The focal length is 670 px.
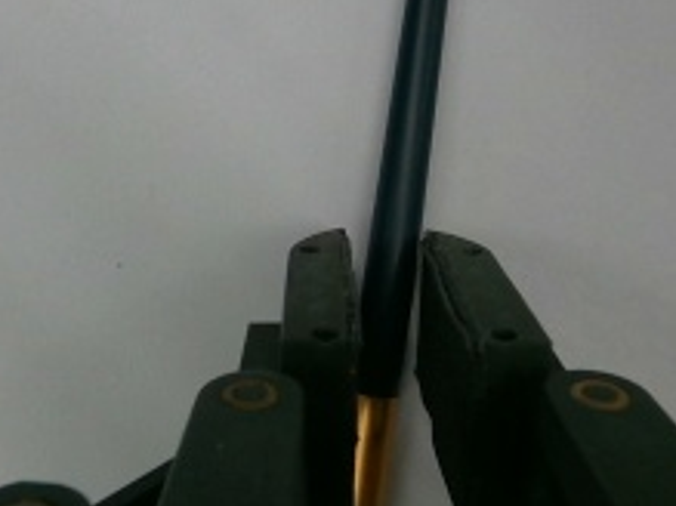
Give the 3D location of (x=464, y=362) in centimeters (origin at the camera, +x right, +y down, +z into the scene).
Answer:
(1.4, 1.2, 7.2)

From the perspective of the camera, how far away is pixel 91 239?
0.359 ft

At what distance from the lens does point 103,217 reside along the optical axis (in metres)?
0.109

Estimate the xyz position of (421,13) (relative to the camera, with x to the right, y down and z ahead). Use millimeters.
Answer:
(13, -39, 108)

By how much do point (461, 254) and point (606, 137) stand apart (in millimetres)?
41

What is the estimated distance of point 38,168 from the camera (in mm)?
109

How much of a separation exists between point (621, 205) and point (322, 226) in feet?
0.161

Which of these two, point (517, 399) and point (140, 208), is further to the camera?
point (140, 208)

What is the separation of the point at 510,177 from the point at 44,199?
7.6 centimetres

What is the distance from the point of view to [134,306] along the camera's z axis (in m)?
0.109

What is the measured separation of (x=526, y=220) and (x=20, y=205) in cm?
8.3

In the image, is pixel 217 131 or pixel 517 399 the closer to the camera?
pixel 517 399

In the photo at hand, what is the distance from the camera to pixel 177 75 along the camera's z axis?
0.360ft

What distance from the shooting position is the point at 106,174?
109 mm

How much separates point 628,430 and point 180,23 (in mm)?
90

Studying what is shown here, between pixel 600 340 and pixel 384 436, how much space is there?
4.1cm

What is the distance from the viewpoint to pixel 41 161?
0.359ft

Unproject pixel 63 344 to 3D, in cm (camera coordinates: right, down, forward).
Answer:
(-4.5, 1.5, 10.9)

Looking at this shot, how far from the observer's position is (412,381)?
0.095 metres

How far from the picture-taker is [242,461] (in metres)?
0.055
